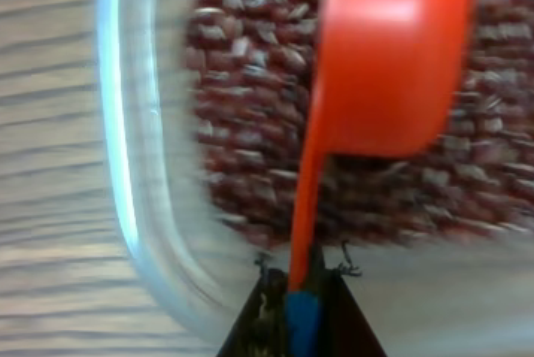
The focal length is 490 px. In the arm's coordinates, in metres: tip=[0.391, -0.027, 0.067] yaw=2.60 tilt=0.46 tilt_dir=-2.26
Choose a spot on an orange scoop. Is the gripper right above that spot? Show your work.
Orange scoop: pixel (396, 11)
Where the gripper would land: (298, 224)
Error right in the picture ≈ 0.017 m
Error up in the picture ≈ 0.058 m
Picture right, in the arm's axes = (cos(yaw), sin(yaw)) = (cos(2.60), sin(2.60)) = (-0.857, 0.516)
Picture up, in the arm's axes = (-sin(yaw), cos(yaw)) = (-0.516, -0.857)
Move = error right * picture right + error up * picture up = 0.017 * (-0.857, 0.516) + 0.058 * (-0.516, -0.857) = (-0.044, -0.041) m
Target = tip + move = (0.391, -0.027) + (-0.044, -0.041) = (0.347, -0.068) m
Length of the move = sqrt((-0.044)^2 + (-0.041)^2) = 0.060 m
Lined up (within 0.02 m)? 0.060 >= 0.02, so no
